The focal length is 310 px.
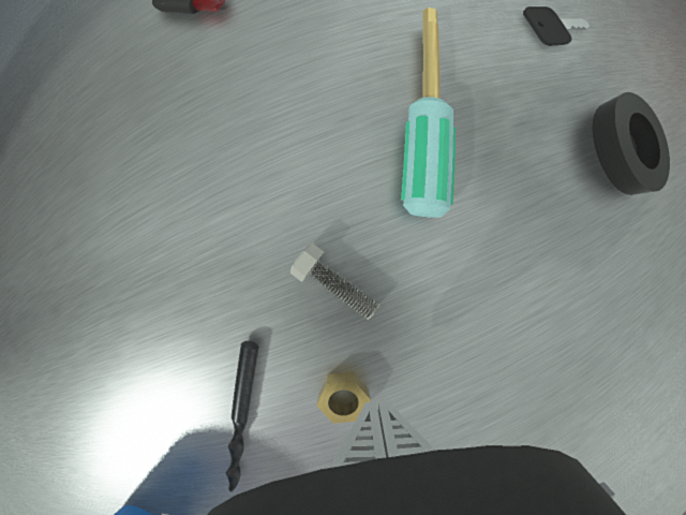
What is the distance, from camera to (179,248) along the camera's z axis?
4.90 inches

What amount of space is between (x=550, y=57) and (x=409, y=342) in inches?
6.63

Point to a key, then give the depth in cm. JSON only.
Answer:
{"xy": [552, 25], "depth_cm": 11.4}

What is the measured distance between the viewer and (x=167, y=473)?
5.15 inches

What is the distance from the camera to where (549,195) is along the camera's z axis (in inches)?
4.84

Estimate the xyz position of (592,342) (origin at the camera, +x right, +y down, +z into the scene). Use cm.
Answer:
(13.5, 4.6, 12.6)

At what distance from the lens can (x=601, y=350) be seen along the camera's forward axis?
0.13 m

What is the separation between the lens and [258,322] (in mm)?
126

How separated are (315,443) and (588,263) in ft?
0.53

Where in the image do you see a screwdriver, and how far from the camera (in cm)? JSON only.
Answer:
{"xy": [429, 137], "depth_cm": 10.4}

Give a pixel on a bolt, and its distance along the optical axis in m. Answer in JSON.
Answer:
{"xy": [337, 283], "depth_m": 0.115}

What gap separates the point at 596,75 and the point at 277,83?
18.2 centimetres

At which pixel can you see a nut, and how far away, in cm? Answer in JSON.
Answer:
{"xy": [340, 409], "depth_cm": 12.3}

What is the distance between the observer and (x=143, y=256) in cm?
12.5

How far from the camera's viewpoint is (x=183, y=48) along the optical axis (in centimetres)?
12.0

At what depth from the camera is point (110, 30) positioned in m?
0.12

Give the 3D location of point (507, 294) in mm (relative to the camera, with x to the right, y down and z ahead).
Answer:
(73, 16, 125)

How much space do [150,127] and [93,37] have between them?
0.10 m
